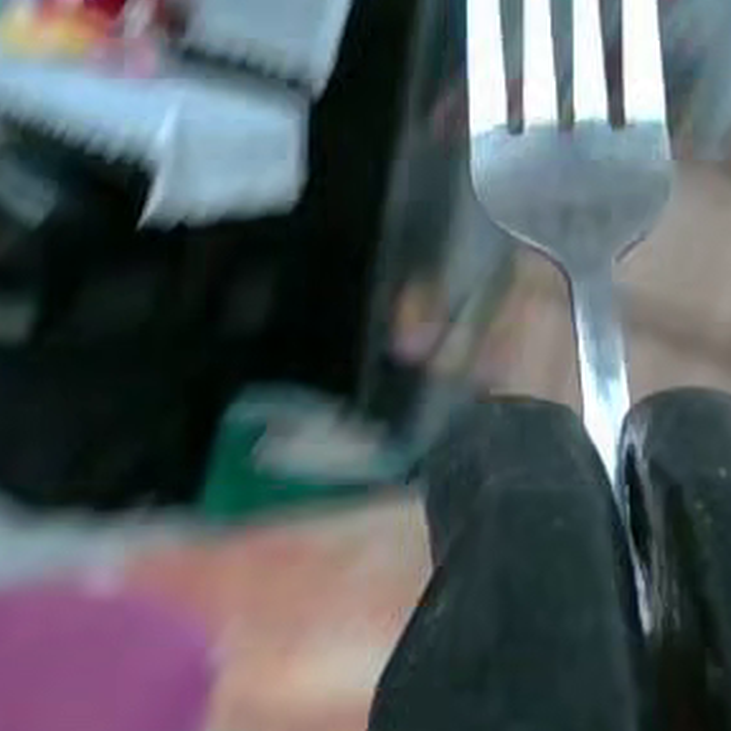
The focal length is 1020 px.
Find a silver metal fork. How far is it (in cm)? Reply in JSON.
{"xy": [582, 189], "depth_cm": 11.7}
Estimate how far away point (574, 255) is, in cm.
11.4
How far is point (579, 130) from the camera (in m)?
0.119
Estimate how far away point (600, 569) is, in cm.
6.7
